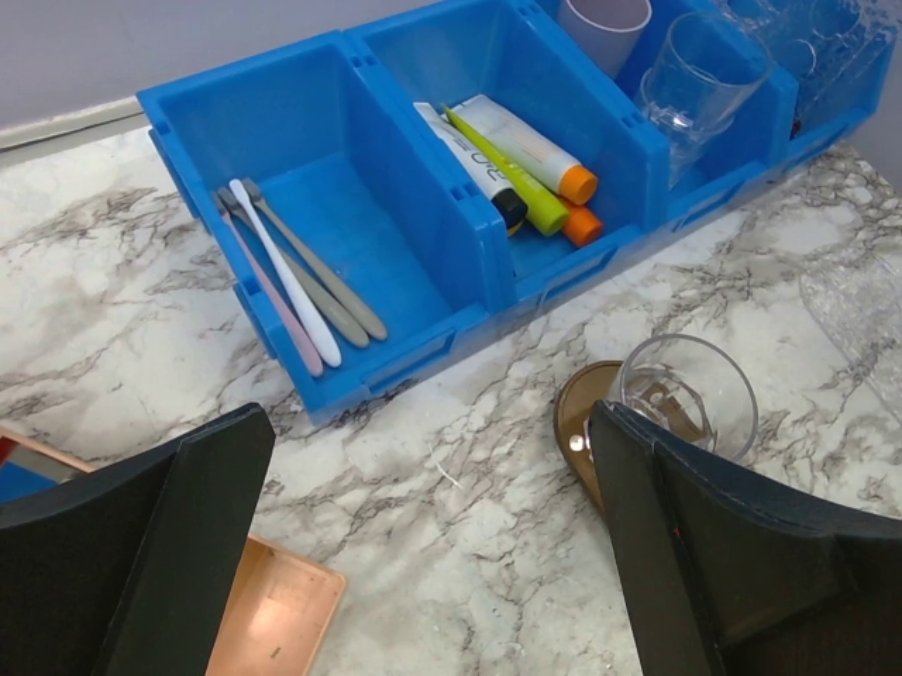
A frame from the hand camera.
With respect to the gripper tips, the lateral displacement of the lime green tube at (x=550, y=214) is 0.087 m to the right.
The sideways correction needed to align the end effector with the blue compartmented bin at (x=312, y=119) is 0.107 m to the left.
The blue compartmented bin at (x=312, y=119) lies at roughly 0.448 m from the camera.
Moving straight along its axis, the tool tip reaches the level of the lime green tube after 0.289 m.
